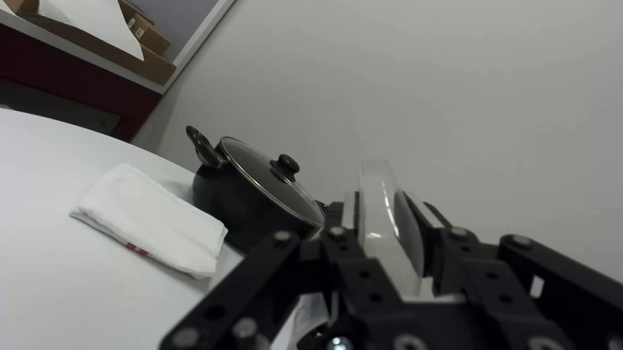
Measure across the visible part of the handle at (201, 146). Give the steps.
True size ~ 7.8 cm
Opposite edges: (186, 127), (218, 168)
Apparent size = sqrt((218 - 186)**2 + (168 - 127)**2) = 52 px
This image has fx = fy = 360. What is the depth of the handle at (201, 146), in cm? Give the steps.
Distance from the camera = focal length * true size / apparent size = 360 * 7.8 / 52 = 54.0 cm
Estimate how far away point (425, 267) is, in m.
0.143
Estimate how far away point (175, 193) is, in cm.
57.4
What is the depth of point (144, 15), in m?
1.134
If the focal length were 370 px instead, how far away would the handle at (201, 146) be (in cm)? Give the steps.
Distance from the camera = focal length * true size / apparent size = 370 * 7.8 / 52 = 55.5 cm
